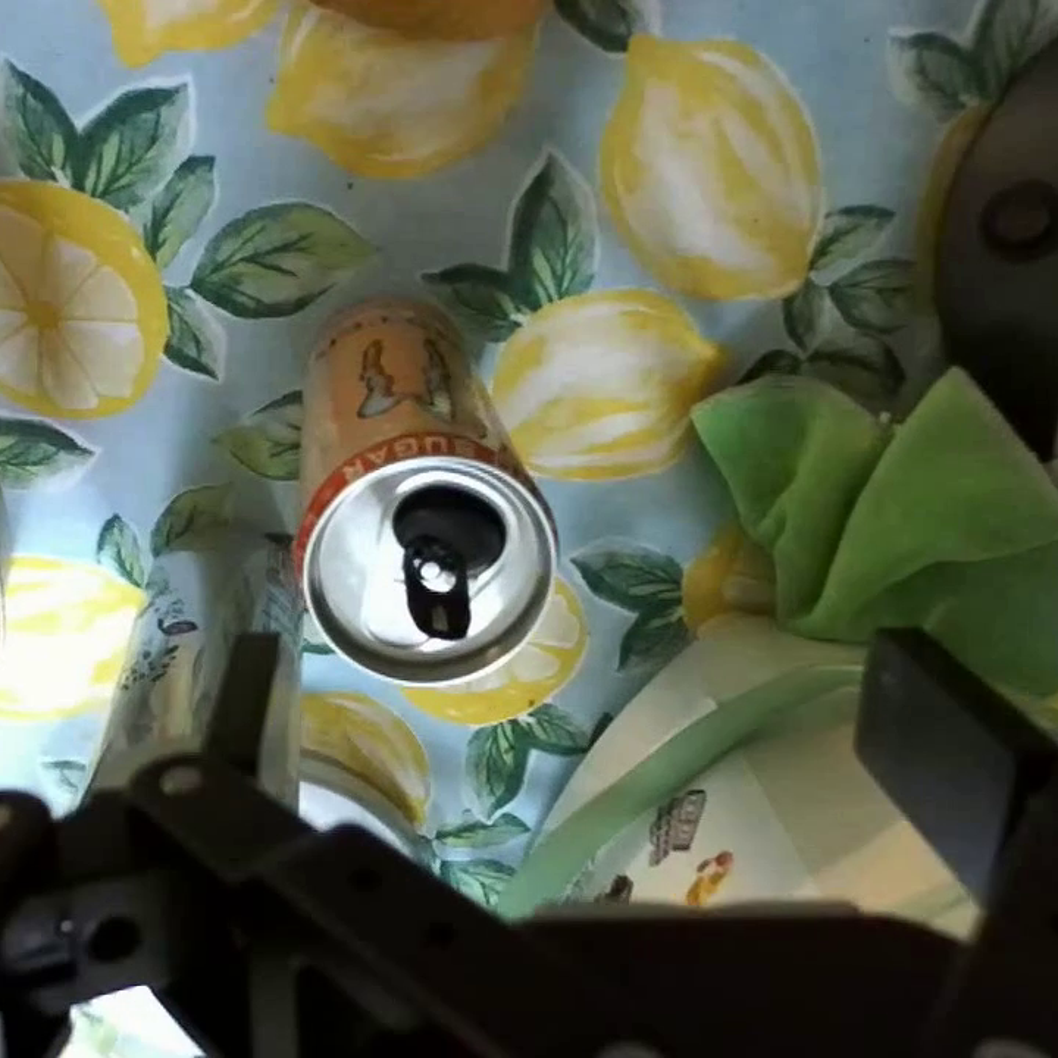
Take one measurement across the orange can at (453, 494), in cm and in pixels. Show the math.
Actual size: about 5.2 cm
Edges: (302, 486), (544, 500)
Size in the image = sqrt((544 - 302)^2 + (500 - 486)^2) = 242 px
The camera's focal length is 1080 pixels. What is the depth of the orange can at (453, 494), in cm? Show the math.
Depth = focal length * actual size / size in the image = 1080 * 5.2 / 242 = 23.2 cm
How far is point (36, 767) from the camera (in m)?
0.429
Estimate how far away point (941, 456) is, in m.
0.338
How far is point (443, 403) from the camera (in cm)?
24.8
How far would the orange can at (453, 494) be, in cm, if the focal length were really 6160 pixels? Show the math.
Depth = focal length * actual size / size in the image = 6160 * 5.2 / 242 = 132.4 cm
